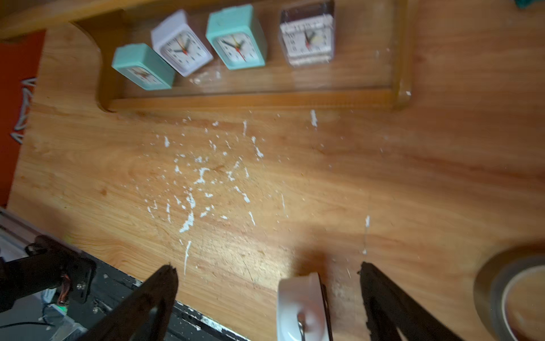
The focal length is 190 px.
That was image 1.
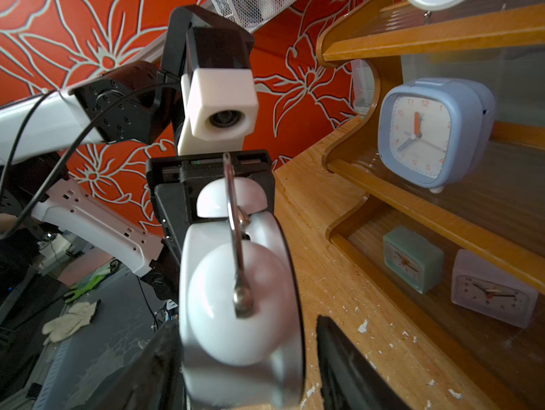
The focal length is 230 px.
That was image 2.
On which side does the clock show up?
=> right
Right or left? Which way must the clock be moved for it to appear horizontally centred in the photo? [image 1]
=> right
